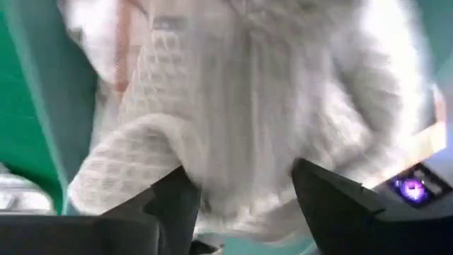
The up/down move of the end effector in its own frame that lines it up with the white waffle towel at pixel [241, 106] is 3 cm up.
